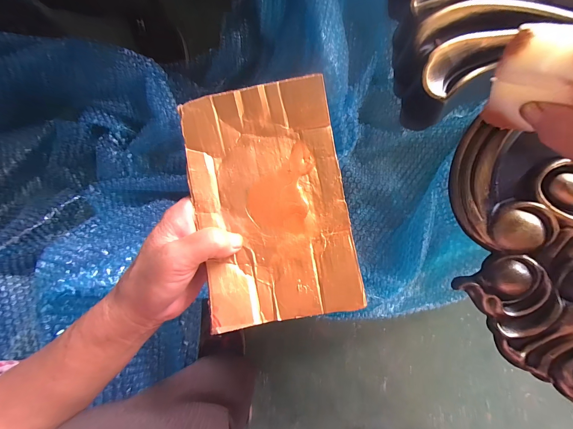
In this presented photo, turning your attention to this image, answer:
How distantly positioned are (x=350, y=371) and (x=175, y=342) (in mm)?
319

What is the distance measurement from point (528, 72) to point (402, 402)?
1.798 ft

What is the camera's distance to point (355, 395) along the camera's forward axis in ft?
1.602

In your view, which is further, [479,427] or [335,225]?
[479,427]

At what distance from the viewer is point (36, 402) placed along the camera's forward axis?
179 millimetres

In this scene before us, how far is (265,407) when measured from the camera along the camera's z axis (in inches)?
20.05

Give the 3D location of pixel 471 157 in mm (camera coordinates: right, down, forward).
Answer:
(143, -44, 204)

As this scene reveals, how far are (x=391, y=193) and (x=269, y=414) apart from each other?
1.581ft

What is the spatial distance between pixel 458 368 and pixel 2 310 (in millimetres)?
802

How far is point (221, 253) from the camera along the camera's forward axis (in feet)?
0.604

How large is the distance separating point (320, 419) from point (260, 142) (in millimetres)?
535

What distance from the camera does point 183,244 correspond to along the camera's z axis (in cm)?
17.6

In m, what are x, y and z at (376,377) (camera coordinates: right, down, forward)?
(0.167, 0.302, 0.489)

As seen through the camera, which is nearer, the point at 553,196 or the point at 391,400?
the point at 553,196

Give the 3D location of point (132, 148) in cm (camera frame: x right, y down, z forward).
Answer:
(-29.4, -12.7, 50.6)

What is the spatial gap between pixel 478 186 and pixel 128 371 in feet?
1.477

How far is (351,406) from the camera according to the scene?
0.488 meters

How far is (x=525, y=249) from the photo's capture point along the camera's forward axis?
187 mm

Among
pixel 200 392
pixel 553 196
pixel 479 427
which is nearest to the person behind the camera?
pixel 553 196

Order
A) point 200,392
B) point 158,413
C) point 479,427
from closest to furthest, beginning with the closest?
point 158,413 → point 200,392 → point 479,427

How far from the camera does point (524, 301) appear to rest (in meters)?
0.188

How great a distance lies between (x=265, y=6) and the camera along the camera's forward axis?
0.494 m

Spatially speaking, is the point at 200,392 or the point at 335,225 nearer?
the point at 335,225
